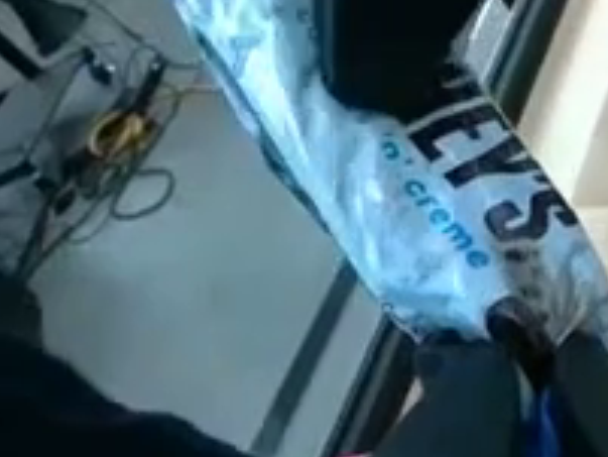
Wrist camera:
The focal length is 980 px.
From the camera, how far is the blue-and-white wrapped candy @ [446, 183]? 4.5in
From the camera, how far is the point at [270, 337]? 80.4in
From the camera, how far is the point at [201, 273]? 93.4in
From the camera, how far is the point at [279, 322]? 80.7in
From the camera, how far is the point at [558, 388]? 3.5in
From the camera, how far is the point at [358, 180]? 4.5in
